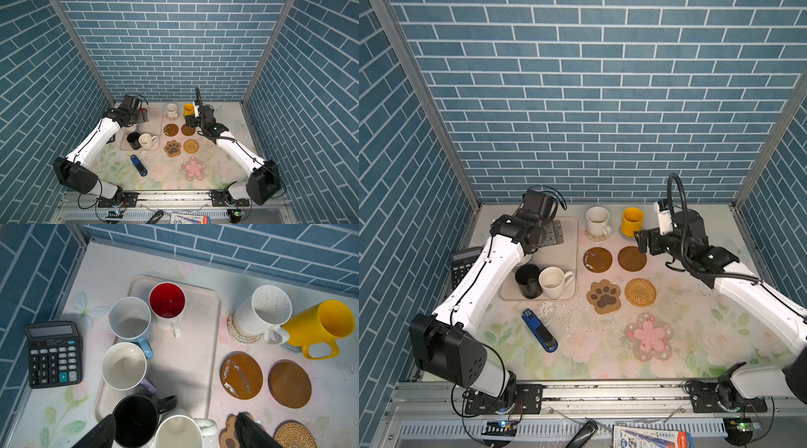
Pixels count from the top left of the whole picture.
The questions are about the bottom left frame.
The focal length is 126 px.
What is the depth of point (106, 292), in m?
0.368
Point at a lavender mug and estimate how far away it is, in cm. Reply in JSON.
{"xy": [124, 365], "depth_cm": 32.3}
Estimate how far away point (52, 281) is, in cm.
36.7
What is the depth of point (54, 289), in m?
0.374
